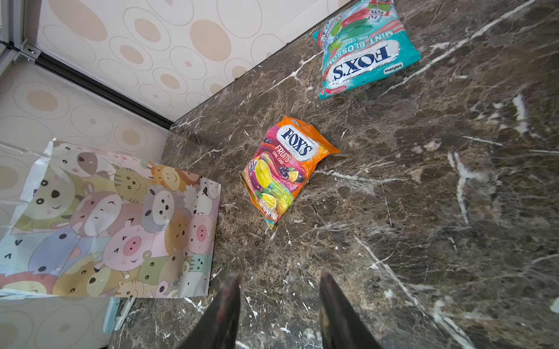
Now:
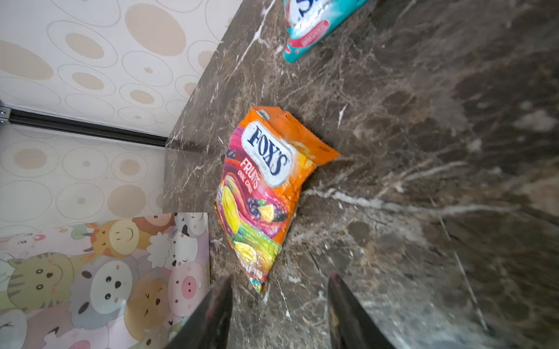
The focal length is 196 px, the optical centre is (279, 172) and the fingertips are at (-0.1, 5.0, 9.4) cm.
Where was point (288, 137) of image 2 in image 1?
[312, 137]
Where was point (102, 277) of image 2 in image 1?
[160, 198]
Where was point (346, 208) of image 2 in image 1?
[338, 180]
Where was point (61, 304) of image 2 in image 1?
[138, 204]
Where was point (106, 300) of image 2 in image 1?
[159, 214]
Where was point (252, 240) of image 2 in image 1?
[277, 192]
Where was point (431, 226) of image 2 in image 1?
[377, 187]
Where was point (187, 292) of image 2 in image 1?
[200, 236]
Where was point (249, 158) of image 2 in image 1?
[281, 145]
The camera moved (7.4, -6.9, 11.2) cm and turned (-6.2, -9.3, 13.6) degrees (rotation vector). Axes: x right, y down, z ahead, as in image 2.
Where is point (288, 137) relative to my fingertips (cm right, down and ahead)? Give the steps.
Same point in image 1: (312, 137)
Lens distortion: small
Without the rotation = (312, 137) rotated by (6.2, 9.3, -13.6) degrees = (335, 102)
Parallax in x = 335 − 288 = 47 px
Pixels from centre = 335 − 279 = 56 px
Depth = (focal length × move right − pixels from centre × move ahead) / parallax = (196 × 7.4 − 56 × 11.2) / 47 = (1450.4 − 627.2) / 47 = 823.2 / 47 = 17.5 cm
Right of the camera = (x − centre x) × depth / focal length = (288 − 279) × 17.5 / 196 = 0.8 cm
Down from the camera = (y − centre y) × depth / focal length = (137 − 172) × 17.5 / 196 = -3.1 cm
From the fingertips = (right, down, depth) − fingertips = (0.8, -3.1, 17.5) − (-0.1, 5.0, 9.4) = (0.9, -8.1, 8.1) cm
If I closed now, would that point be between the fingertips? no
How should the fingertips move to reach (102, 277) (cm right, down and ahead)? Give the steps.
Same point in image 1: (160, 198)
Lens distortion: small
Without the rotation = (160, 198) rotated by (6.2, 9.3, -13.6) degrees = (207, 197)
Parallax in x = 207 − 102 = 105 px
Pixels from centre = 207 − 279 = -72 px
Depth = (focal length × move right − pixels from centre × move ahead) / parallax = (196 × 7.4 − (-72) × 11.2) / 105 = (1450.4 − (-806.4)) / 105 = 2256.8 / 105 = 21.5 cm
Right of the camera ≈ -19.5 cm
Down from the camera ≈ 10.8 cm
From the fingertips = (right, down, depth) − fingertips = (-19.5, 10.8, 21.5) − (-0.1, 5.0, 9.4) = (-19.4, 5.8, 12.1) cm
If I closed now, would that point be between the fingertips? no
